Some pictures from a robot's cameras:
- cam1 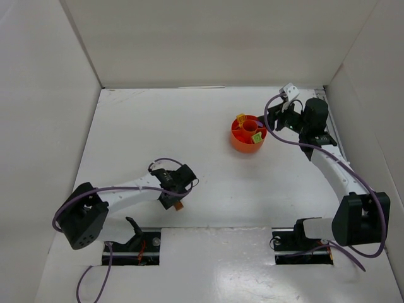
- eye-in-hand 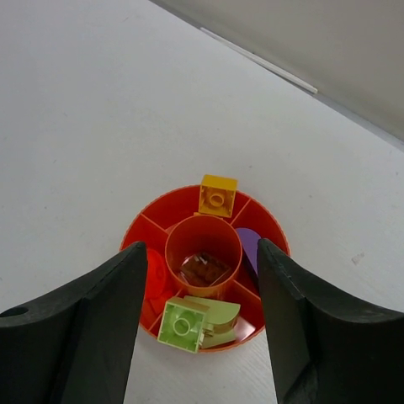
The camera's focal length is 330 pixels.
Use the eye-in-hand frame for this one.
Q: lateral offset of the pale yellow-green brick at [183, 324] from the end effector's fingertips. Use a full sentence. The left/right gap between the gripper fingers and the pale yellow-green brick at [183, 324] measures 0.018 meters to the left.
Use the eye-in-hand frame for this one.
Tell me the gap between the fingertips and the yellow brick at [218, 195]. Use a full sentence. The yellow brick at [218, 195] lies roughly 0.156 meters from the fingertips.
